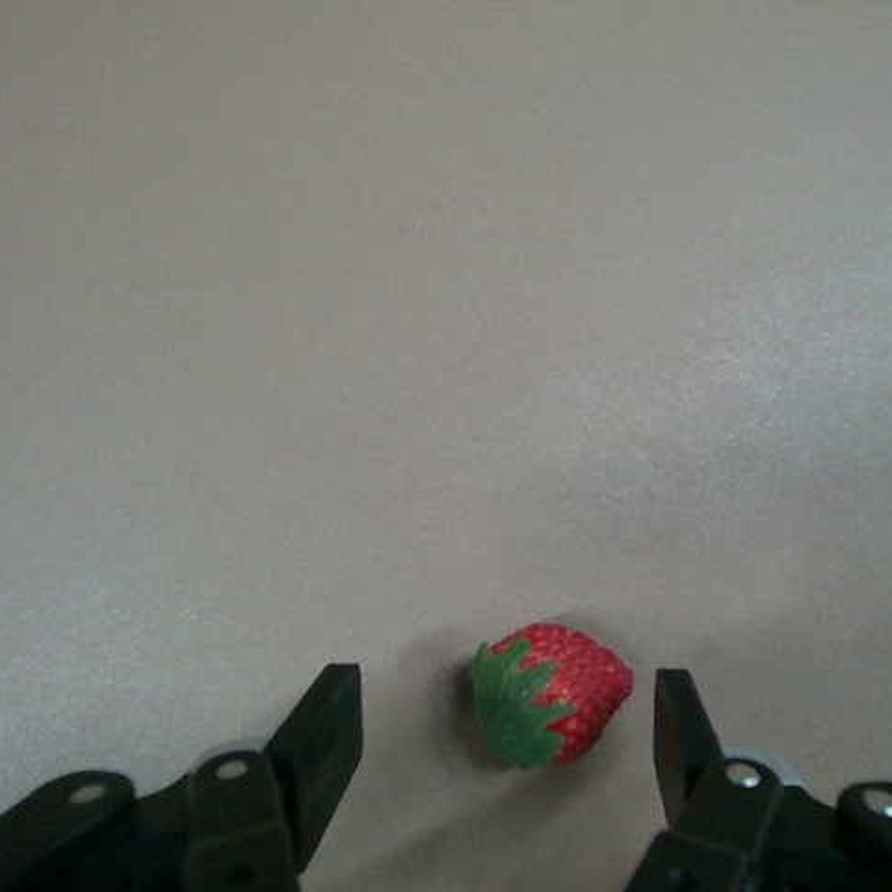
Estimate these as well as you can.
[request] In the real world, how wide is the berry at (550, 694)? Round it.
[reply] ~3 cm.
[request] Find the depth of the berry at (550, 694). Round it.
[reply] ~16 cm.
